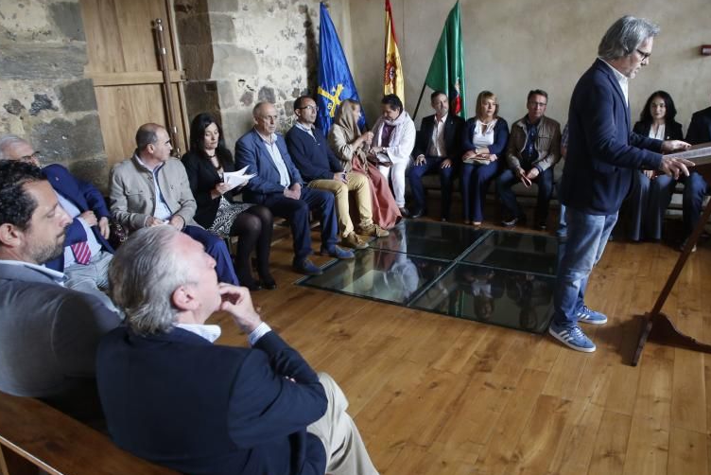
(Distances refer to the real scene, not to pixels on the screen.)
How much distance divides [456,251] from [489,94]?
5.03ft

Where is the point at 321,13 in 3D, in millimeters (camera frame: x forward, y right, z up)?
(4994, -304, 2052)

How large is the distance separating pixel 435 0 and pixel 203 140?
9.50 ft

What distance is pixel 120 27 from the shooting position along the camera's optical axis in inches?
152

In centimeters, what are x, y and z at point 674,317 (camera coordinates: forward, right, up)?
(283, 170, -42)

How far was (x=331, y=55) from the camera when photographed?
198 inches

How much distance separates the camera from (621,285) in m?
3.25

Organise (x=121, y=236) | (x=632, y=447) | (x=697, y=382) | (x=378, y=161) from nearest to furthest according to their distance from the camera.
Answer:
(x=632, y=447)
(x=697, y=382)
(x=121, y=236)
(x=378, y=161)

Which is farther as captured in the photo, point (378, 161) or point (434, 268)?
point (378, 161)

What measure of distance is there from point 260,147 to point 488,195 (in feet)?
7.84

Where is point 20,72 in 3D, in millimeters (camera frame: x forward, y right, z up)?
(3033, -1805, 893)

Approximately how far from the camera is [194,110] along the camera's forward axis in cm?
439

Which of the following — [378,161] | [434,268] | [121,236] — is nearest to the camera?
[121,236]

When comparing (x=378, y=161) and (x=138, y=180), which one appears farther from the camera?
(x=378, y=161)

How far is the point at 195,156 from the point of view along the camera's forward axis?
348cm

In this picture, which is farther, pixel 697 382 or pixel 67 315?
pixel 697 382

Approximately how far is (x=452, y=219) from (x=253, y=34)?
7.44 feet

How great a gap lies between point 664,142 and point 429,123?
2766 millimetres

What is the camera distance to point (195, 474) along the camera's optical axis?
1.09 meters

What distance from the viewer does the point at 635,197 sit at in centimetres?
391

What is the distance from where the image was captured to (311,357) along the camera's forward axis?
267 centimetres

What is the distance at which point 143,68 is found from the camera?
4.06 meters

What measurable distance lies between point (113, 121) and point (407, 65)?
9.44 ft
